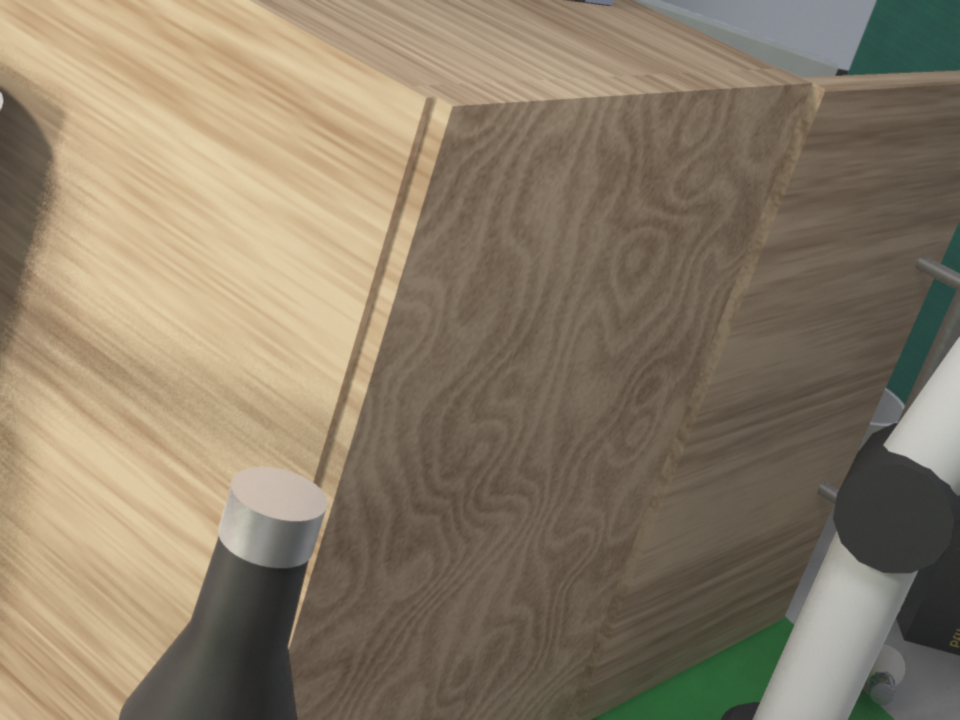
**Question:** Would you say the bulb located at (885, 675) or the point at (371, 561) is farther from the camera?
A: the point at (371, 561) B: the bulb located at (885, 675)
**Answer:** B

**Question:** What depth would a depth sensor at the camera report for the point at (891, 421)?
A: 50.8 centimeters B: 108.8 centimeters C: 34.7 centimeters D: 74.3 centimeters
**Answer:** B

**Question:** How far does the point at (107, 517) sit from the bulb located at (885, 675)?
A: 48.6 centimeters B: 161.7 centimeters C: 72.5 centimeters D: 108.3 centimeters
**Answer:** A

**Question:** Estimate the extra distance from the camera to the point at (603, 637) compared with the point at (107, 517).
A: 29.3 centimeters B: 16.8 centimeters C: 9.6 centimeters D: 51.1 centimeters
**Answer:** B

